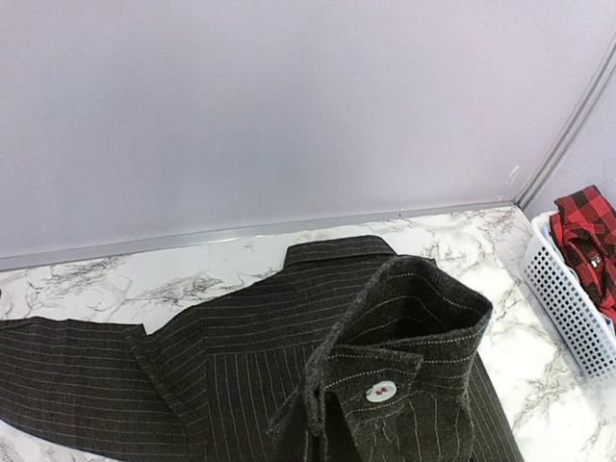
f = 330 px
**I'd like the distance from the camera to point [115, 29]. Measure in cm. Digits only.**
22.1

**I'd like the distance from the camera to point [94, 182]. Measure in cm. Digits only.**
33.5

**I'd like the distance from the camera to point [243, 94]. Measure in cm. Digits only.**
32.4

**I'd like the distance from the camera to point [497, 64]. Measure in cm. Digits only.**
37.9

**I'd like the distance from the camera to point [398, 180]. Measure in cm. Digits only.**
51.7

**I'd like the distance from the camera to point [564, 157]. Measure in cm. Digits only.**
58.1

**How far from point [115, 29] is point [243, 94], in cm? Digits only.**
15.4

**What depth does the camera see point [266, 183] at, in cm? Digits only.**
43.4

